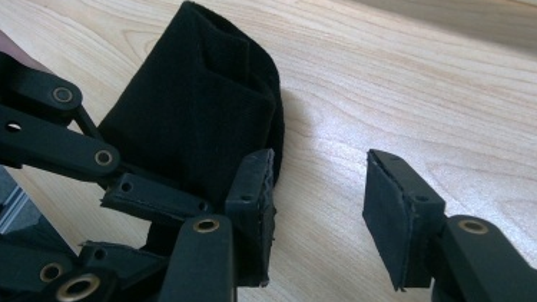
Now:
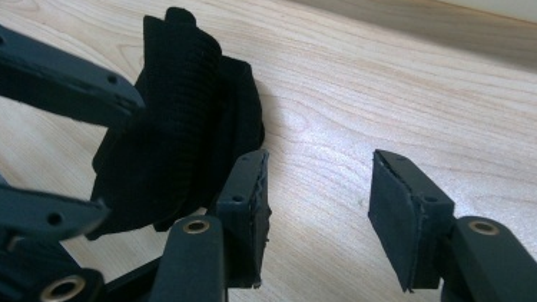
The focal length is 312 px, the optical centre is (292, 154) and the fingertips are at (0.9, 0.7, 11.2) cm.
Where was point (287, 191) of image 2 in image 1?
[299, 188]
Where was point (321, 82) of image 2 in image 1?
[337, 73]
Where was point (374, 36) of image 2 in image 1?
[396, 26]
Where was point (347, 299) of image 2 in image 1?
out of view
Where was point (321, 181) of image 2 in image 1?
[336, 178]
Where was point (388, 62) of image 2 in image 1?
[410, 53]
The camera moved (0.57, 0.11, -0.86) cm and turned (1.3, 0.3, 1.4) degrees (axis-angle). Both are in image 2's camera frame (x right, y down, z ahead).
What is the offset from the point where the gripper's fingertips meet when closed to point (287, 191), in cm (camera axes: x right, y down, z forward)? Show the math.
In image 1: (299, 188)
Lens distortion: small, but the shift is too small to rely on once the turn is undone
Depth ≈ 15.3 cm
Right of the camera = (x - centre x) × depth / focal length = (287 - 292) × 15.3 / 312 = -0.2 cm
Down from the camera = (y - centre y) × depth / focal length = (191 - 154) × 15.3 / 312 = 1.8 cm
Offset = (right, down, depth) - fingertips = (-0.2, 1.8, 15.3) - (0.9, 0.7, 11.2) = (-1.1, 1.1, 4.1) cm
Would the fingertips close on that exact spot? no
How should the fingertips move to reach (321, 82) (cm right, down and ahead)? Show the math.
In image 1: (337, 73)
Lens distortion: small
Without the rotation = (337, 73) rotated by (-1.3, -0.3, -1.4) degrees = (333, 80)
Shift in x = 333 - 321 = 12 px
Pixels from centre = 333 - 292 = 41 px
Depth = (focal length × move right - pixels from centre × move ahead) / shift = (312 × 0.57 - 41 × (-0.86)) / 12 = (177.84 - (-35.26)) / 12 = 213.1 / 12 = 17.8 cm
Right of the camera = (x - centre x) × depth / focal length = (321 - 292) × 17.8 / 312 = 1.7 cm
Down from the camera = (y - centre y) × depth / focal length = (82 - 154) × 17.8 / 312 = -4.1 cm
Offset = (right, down, depth) - fingertips = (1.7, -4.1, 17.8) - (0.9, 0.7, 11.2) = (0.8, -4.8, 6.6) cm
Would the fingertips close on that exact spot? no
